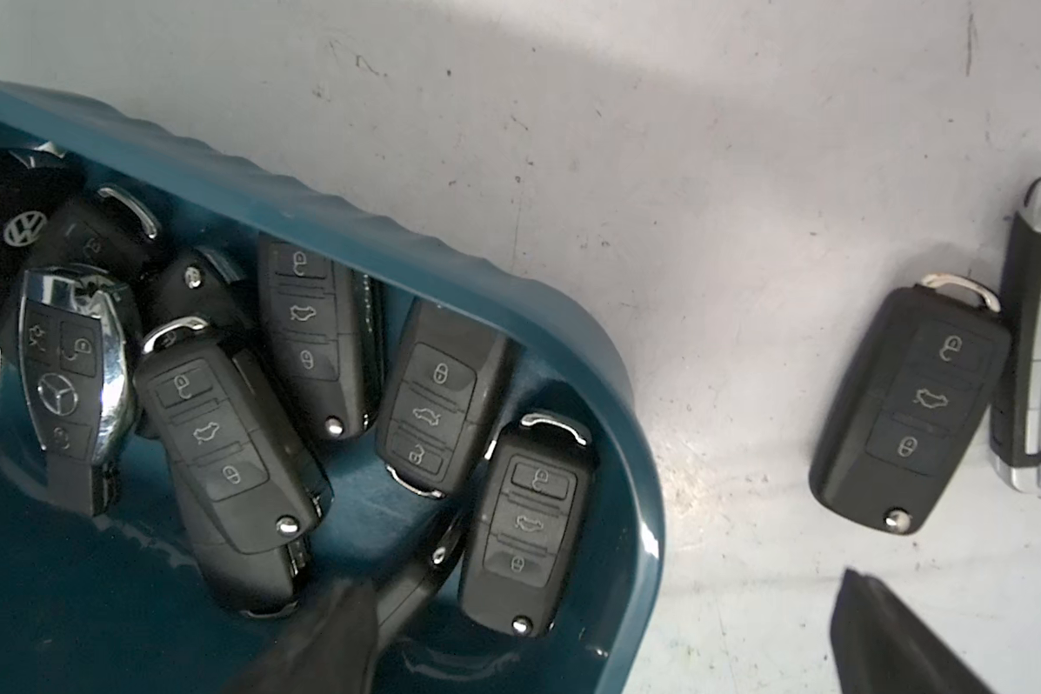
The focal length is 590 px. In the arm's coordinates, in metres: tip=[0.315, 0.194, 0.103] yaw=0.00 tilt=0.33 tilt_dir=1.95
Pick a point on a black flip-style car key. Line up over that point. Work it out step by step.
Black flip-style car key: pixel (457, 359)
Going straight down, the gripper lands at: (621, 533)
Error right in the picture ≈ -0.051 m
Error up in the picture ≈ 0.019 m
Picture right, in the arm's axes = (cos(yaw), sin(yaw)) = (cos(0.00), sin(0.00)) = (1.000, 0.000)
Picture up, in the arm's axes = (-sin(yaw), cos(yaw)) = (0.000, 1.000)
Move = error right × picture right + error up × picture up = -0.051 × (1.000, 0.000) + 0.019 × (0.000, 1.000) = (-0.051, 0.019) m
Target = tip + move = (0.315, 0.194) + (-0.051, 0.019) = (0.264, 0.213) m
Distance to move = √((-0.051)² + 0.019²) = 0.054 m
Lined up to begin with (within 0.02 m)? 0.054 ≥ 0.02, so no
